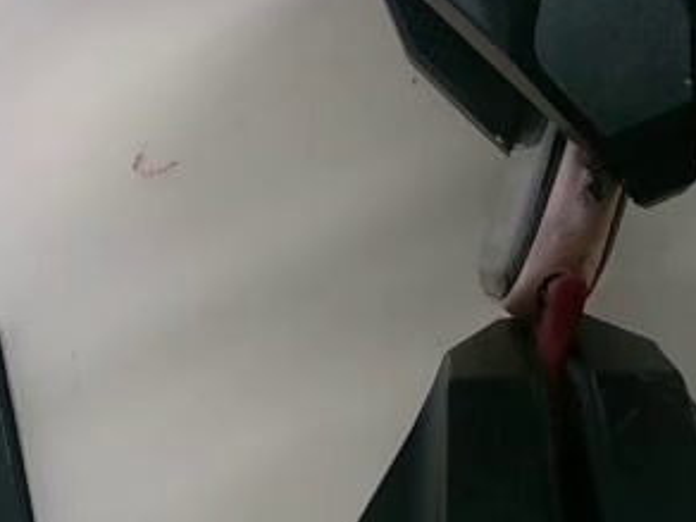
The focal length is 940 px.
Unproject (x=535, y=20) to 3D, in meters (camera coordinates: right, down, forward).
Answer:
(0.015, -0.019, 0.074)

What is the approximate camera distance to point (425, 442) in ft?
0.243

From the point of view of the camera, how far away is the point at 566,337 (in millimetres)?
83

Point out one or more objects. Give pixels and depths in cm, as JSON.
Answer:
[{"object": "dark-red strap", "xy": [558, 322], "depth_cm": 8.4}]

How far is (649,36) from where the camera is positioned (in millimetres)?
75

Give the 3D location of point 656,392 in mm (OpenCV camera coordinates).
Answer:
(24, 10, 72)

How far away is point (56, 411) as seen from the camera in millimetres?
193

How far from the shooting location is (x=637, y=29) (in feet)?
0.245

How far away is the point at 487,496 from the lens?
2.54 inches

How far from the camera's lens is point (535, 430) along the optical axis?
0.227ft

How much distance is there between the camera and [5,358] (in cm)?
20.6
